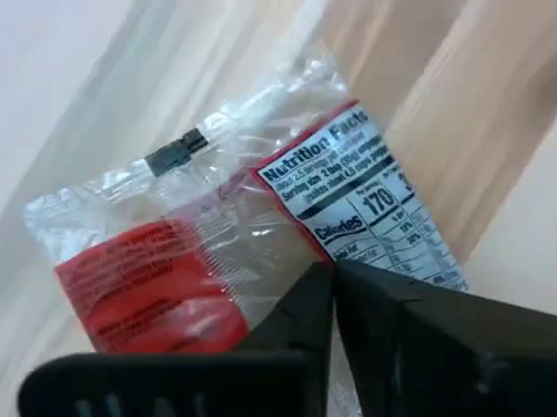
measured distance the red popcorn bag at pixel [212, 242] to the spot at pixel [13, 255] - 60 mm.
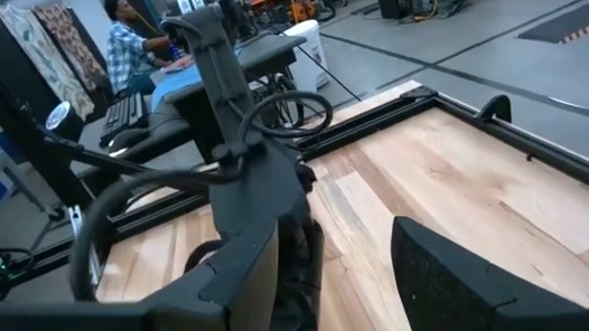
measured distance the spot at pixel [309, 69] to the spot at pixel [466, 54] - 1614 mm.
